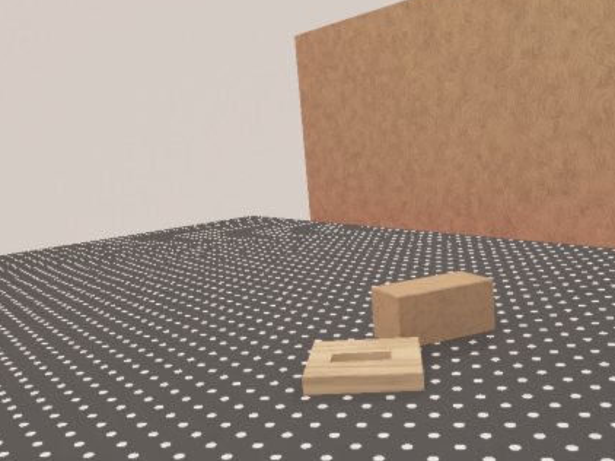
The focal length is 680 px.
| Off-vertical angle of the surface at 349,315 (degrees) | 90 |
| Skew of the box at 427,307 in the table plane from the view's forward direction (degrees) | 69 |
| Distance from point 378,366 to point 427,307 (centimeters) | 7.1 |
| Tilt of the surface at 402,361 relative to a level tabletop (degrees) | 0 |
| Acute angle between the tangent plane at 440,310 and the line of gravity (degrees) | 0 |
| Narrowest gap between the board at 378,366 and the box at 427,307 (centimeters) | 0.4 |
